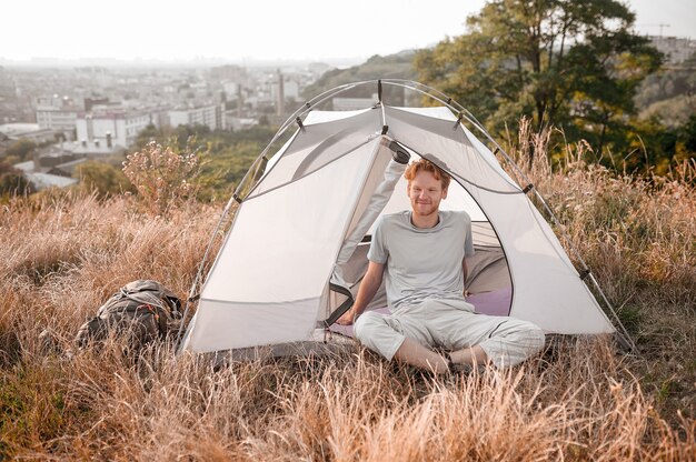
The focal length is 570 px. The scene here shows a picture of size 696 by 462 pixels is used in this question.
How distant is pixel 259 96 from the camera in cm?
6056

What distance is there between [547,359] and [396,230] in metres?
0.95

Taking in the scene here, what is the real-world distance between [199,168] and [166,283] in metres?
2.48

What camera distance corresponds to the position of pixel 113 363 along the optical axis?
252cm

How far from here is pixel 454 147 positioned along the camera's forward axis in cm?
285

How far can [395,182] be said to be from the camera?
3.28 m

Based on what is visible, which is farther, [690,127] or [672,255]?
[690,127]

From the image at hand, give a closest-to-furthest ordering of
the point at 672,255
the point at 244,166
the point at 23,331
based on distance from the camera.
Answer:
the point at 23,331 → the point at 672,255 → the point at 244,166

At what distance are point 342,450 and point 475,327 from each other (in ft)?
3.50

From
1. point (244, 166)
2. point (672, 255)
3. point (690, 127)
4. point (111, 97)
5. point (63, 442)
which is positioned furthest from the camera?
point (111, 97)

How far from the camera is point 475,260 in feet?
12.3

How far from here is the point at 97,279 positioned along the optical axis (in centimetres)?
352

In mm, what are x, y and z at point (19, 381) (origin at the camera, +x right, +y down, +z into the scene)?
(-1431, 656, 2490)

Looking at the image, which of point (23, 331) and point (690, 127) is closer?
point (23, 331)

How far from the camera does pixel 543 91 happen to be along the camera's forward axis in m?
17.2

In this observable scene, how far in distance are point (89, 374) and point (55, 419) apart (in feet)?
0.82

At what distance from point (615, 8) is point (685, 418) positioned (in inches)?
723

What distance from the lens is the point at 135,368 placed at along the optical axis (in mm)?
2572

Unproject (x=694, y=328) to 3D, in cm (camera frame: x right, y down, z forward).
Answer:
(173, 49, 285)

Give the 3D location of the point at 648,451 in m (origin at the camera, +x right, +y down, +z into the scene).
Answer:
(1.00, 0.74, 1.91)

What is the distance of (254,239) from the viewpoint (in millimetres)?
2832

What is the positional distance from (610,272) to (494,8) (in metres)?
16.9
